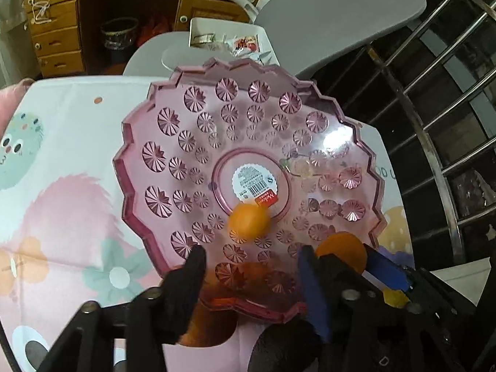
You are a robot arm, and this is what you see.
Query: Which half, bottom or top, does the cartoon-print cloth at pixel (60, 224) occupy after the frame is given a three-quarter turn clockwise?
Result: bottom
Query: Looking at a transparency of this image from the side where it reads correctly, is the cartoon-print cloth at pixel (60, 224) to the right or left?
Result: left
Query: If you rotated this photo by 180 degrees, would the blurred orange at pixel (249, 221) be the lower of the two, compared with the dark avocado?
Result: yes
